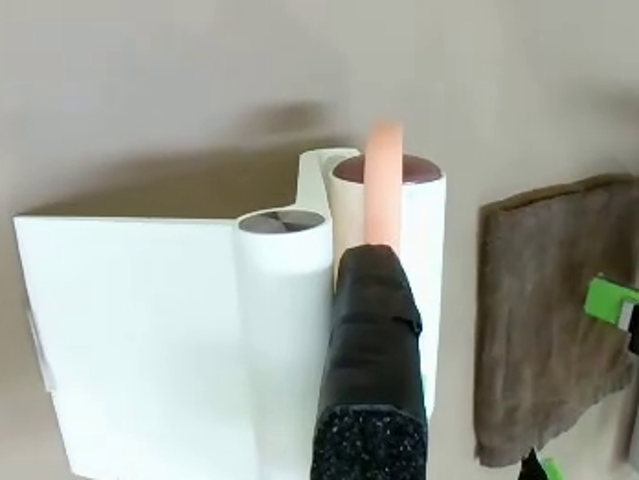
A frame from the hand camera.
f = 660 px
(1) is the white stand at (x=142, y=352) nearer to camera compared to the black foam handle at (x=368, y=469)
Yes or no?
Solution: No.
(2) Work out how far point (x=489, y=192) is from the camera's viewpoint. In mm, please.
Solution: 341
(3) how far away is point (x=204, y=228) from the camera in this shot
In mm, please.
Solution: 183
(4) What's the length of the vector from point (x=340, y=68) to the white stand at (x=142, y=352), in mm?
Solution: 142
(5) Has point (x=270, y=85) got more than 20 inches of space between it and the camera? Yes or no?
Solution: No.
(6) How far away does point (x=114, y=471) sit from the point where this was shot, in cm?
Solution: 23
